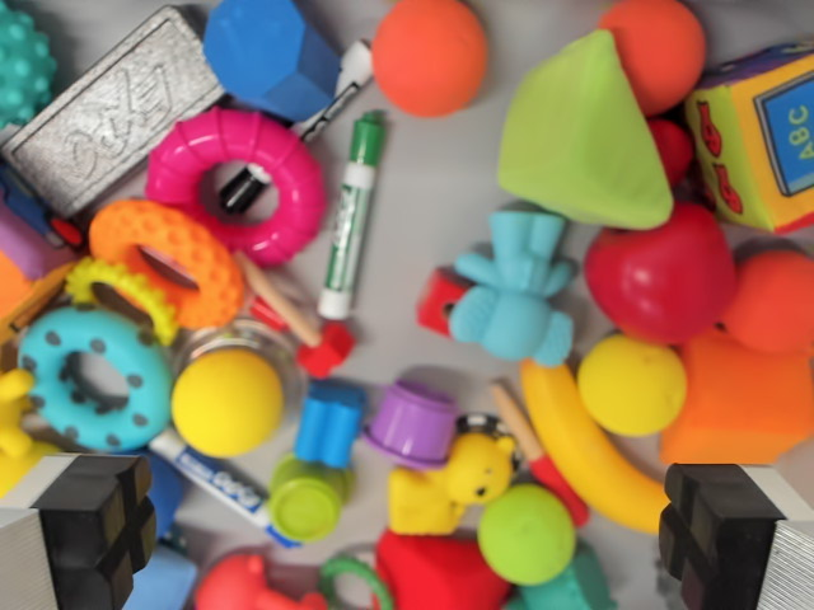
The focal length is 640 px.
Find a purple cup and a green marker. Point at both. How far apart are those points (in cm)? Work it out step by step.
Purple cup: pixel (413, 422), depth: about 38.6 cm
Green marker: pixel (349, 217), depth: about 37.7 cm
Difference in the image plane: about 12.8 cm
Depth difference = 38.6 - 37.7 = 0.9 cm
Distance = sqrt(difference in the image plane^2 + depth difference^2) = sqrt(12.8^2 + 0.9^2) = 12.8 cm
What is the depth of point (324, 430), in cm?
39.9
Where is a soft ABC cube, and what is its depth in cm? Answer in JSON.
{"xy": [763, 134], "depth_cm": 32.1}
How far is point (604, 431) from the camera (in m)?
0.438
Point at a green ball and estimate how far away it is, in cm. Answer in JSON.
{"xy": [527, 534], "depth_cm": 39.9}
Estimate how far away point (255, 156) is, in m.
0.343
